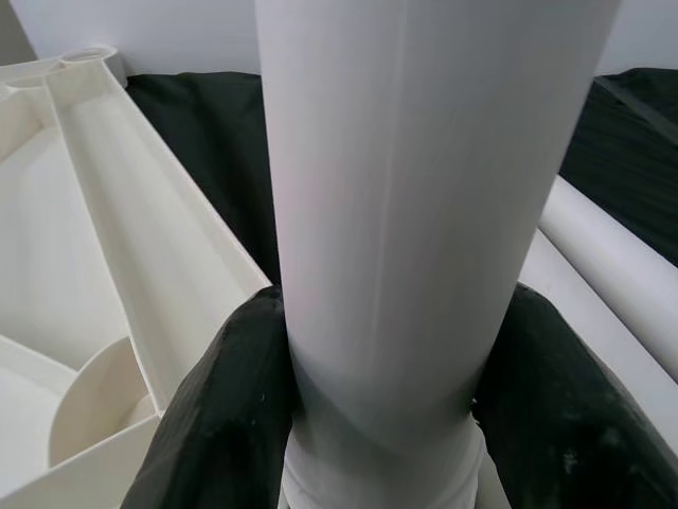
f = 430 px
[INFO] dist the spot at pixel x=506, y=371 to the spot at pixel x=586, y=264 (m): 0.106
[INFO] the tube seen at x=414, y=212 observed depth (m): 0.051
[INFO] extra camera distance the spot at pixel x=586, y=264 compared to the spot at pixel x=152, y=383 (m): 0.048
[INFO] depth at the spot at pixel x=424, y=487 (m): 0.078
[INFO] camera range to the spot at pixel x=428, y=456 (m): 0.075
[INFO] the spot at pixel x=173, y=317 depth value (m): 0.153
